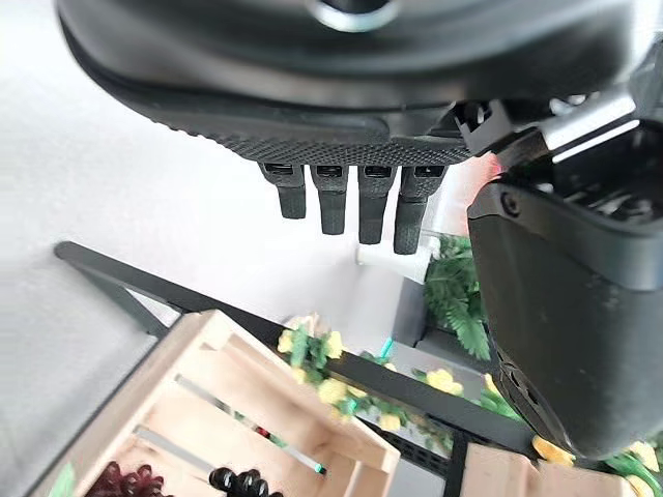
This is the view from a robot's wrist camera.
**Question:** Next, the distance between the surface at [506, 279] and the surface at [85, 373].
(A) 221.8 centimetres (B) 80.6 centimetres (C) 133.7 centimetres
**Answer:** (B) 80.6 centimetres

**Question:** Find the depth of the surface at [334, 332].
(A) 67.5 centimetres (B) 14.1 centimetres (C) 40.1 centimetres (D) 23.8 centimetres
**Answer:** (C) 40.1 centimetres

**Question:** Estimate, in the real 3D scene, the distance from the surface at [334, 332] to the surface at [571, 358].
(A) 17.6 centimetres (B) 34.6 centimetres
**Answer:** (B) 34.6 centimetres

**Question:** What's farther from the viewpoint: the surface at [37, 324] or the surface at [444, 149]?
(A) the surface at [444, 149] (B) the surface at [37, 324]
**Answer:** (B) the surface at [37, 324]

